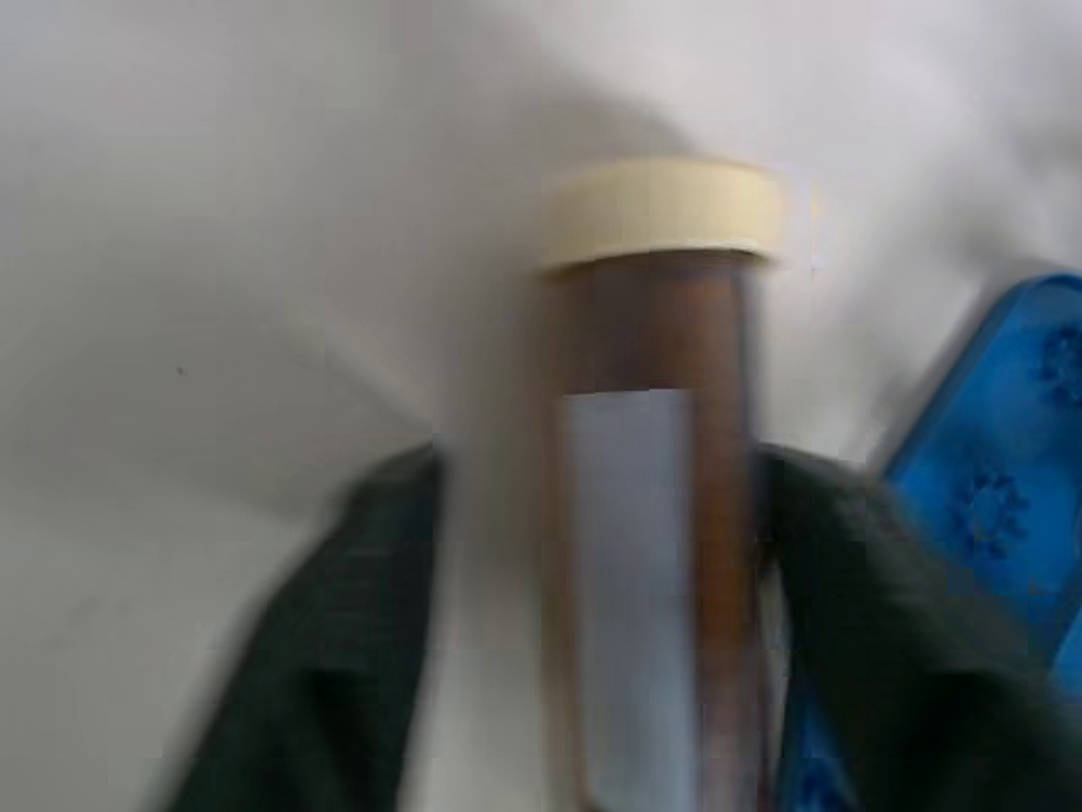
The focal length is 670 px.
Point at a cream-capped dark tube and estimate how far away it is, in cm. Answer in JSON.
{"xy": [655, 244], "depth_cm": 8.5}
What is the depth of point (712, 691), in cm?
8.8
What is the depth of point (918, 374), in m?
0.133
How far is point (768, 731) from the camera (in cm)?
9.4
